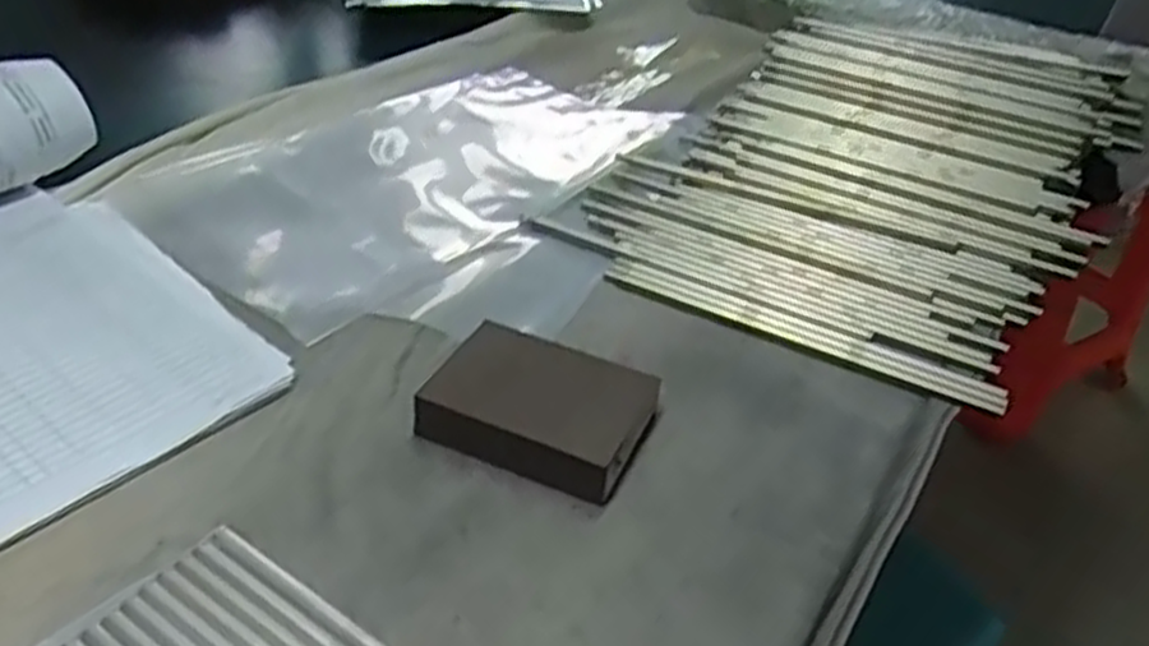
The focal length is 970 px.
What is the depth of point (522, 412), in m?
0.442
